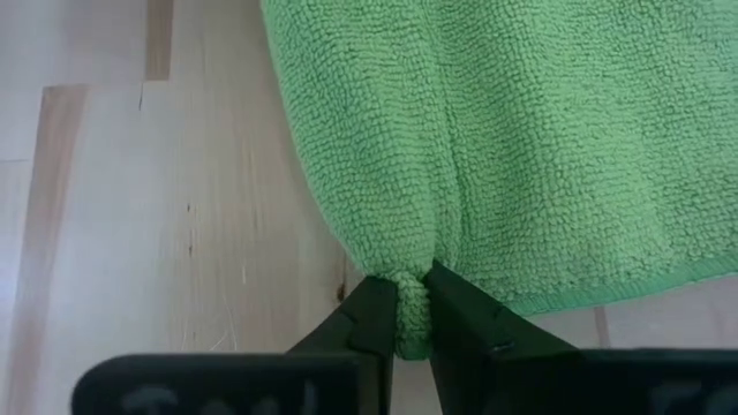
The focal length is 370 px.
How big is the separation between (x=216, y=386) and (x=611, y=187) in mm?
110

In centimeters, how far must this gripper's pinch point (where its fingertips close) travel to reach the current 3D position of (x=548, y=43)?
8.0

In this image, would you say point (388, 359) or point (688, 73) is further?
point (688, 73)

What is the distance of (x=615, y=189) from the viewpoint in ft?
0.343

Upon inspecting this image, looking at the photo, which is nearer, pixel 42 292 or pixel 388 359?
pixel 388 359

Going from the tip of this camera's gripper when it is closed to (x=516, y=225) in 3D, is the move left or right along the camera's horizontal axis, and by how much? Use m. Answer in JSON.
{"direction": "right", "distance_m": 0.029}

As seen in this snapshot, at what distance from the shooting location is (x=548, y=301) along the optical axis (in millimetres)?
101

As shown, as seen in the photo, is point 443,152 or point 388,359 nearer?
point 388,359

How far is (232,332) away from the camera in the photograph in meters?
0.103

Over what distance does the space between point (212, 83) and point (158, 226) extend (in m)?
0.046

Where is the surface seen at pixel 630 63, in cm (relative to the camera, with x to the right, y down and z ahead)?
(8.2, -4.6, 11.6)

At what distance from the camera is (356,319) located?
68mm

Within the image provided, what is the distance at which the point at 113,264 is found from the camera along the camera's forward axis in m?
0.106

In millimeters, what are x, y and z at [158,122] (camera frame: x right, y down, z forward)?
(-64, -26, 113)

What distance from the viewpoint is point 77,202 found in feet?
0.357

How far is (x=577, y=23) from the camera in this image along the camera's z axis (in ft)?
0.374

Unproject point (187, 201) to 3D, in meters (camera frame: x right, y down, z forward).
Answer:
(-0.054, -0.002, 0.109)

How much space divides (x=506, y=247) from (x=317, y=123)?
0.062 meters

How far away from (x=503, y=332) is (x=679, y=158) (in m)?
0.092

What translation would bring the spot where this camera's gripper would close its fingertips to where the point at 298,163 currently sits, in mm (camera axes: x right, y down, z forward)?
(-32, -32, 2)

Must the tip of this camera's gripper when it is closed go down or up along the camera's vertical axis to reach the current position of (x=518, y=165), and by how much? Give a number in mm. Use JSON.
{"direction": "up", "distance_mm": 31}

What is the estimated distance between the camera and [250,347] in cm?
10.2

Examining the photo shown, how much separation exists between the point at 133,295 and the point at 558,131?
0.129 metres

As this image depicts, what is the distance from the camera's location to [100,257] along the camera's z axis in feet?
0.349
